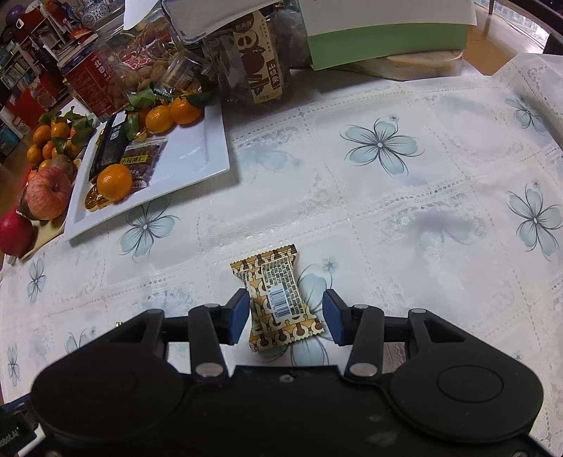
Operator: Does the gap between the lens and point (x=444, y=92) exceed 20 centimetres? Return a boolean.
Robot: true
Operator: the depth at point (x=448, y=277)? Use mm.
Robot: roughly 174 millimetres
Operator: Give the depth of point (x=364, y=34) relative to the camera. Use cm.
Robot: roughly 22.8 centimetres
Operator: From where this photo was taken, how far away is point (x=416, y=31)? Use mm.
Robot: roughly 227 millimetres
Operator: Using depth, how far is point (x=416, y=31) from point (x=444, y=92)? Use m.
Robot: roughly 0.087 metres
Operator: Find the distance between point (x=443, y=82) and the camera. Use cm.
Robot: roughly 26.2 centimetres
